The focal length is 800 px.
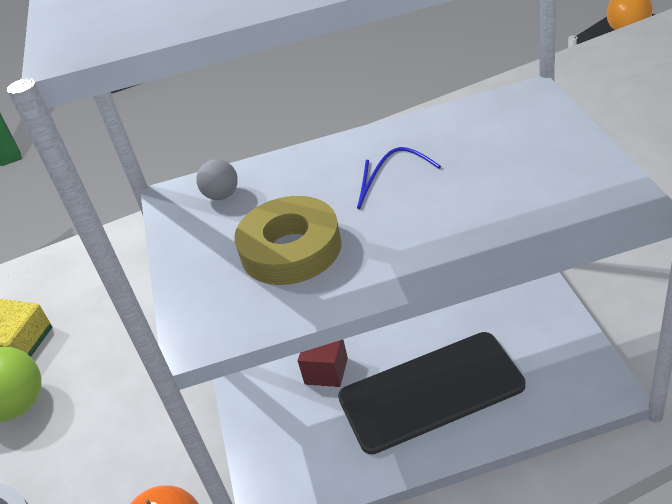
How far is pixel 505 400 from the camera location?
2.241 ft

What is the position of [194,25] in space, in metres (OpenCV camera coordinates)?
(-0.066, -0.106, 0.373)

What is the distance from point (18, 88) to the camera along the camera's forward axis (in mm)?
353

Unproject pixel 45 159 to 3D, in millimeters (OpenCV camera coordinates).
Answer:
(-135, -43, 373)

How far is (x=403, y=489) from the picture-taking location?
636mm

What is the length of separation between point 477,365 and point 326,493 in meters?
0.175

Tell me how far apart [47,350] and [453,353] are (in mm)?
426

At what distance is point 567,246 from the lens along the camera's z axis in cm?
51.7

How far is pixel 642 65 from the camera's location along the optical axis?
1064 millimetres

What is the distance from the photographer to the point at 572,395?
0.675m

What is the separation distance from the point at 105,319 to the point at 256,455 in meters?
0.273

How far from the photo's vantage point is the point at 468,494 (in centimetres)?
63.8

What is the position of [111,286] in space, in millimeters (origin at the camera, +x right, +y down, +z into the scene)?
(-120, 18, 428)

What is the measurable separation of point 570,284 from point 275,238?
35.7 cm

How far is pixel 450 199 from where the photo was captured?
1.878 feet

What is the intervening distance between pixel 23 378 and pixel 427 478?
387 millimetres

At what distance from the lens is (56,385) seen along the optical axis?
0.802 m
